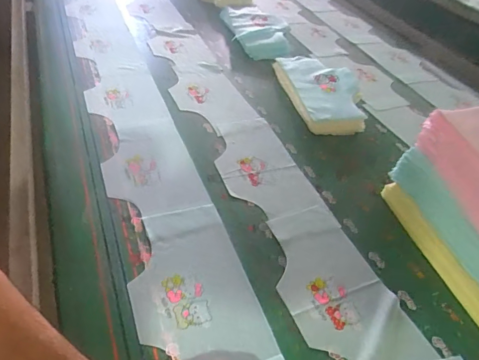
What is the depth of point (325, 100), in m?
0.97
